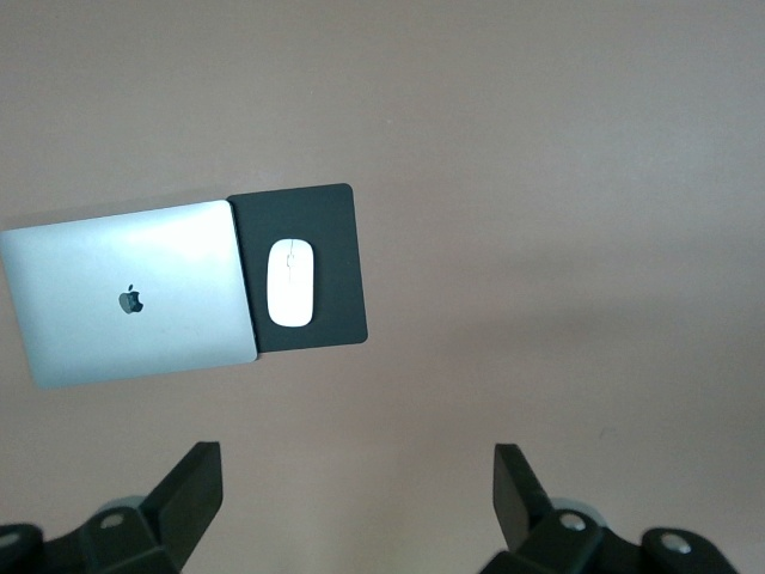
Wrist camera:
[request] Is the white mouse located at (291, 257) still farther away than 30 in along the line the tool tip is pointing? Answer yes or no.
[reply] No.
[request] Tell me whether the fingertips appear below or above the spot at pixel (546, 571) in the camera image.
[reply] In the camera image, the fingertips are above the spot at pixel (546, 571).
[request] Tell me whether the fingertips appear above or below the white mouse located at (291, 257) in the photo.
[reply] In the photo, the fingertips are below the white mouse located at (291, 257).
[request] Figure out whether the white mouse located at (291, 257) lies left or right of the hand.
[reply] The white mouse located at (291, 257)? left.
